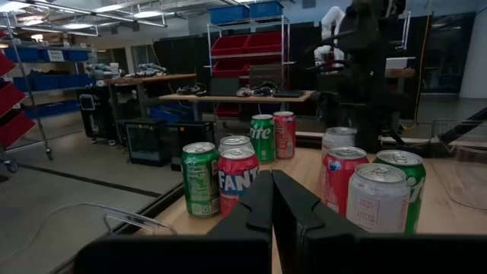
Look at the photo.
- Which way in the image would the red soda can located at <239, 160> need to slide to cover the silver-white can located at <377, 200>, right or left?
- right
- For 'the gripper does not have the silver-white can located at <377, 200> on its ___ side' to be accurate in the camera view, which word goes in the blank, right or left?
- left
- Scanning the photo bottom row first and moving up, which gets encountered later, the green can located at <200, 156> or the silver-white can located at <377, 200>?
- the green can
